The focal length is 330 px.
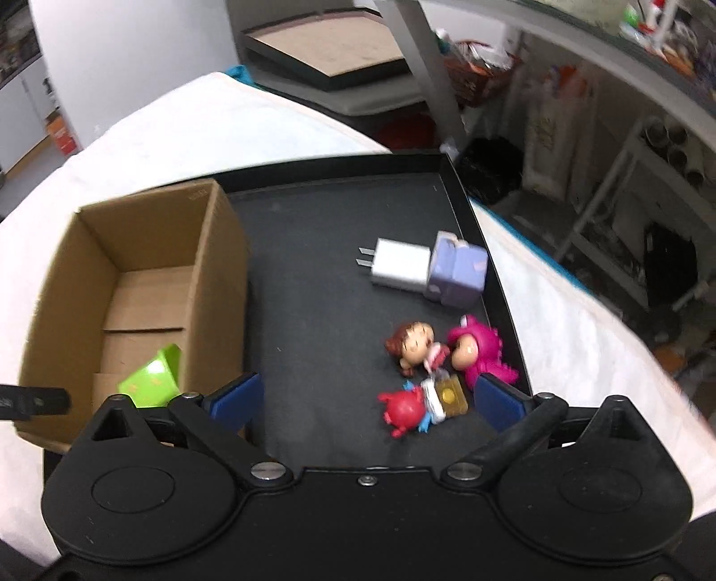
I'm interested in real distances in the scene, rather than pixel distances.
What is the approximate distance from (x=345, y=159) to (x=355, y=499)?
1.122 feet

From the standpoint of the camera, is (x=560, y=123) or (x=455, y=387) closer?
(x=455, y=387)

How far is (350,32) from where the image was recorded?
0.664 meters

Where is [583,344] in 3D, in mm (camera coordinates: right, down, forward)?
(198, 45, 258)

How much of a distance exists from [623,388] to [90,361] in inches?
18.88

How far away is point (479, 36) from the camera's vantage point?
59.1 centimetres

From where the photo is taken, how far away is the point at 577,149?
0.481 metres

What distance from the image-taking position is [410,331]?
0.802 feet

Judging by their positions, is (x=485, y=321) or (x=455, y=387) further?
(x=485, y=321)

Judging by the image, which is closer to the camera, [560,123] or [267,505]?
[267,505]

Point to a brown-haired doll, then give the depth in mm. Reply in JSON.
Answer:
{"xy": [410, 347], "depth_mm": 239}

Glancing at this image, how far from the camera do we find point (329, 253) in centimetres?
31.2

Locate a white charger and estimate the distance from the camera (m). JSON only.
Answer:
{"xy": [396, 266], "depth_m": 0.282}

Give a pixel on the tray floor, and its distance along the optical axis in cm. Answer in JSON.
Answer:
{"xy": [313, 313], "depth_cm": 28.1}

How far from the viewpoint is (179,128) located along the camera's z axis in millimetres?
457

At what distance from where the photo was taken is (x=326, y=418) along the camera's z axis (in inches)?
9.26

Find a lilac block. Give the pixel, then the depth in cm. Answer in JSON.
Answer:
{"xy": [459, 273], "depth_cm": 25.5}

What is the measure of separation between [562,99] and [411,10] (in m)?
0.324

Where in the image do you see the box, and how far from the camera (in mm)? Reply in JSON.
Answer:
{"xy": [134, 286], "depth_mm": 273}

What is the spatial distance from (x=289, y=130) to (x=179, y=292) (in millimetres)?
282

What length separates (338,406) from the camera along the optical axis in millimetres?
240

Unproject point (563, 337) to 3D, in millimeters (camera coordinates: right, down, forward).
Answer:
(178, 38, 264)

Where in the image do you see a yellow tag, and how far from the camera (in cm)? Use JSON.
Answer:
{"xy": [452, 396], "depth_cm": 22.8}
